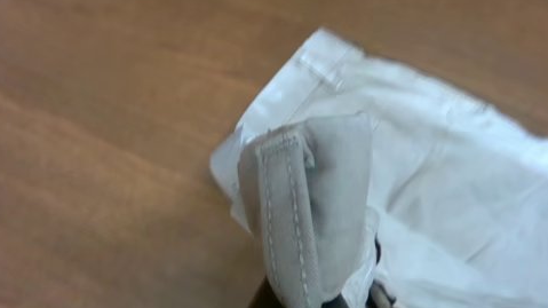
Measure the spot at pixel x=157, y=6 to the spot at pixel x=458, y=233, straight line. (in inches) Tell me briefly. Going straight from the spot at pixel x=157, y=6 to the spot at pixel x=458, y=233 covers 15.6 in.
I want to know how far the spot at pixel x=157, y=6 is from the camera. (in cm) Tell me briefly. The distance from the camera to the spot at pixel x=157, y=6 is 42.1 cm.
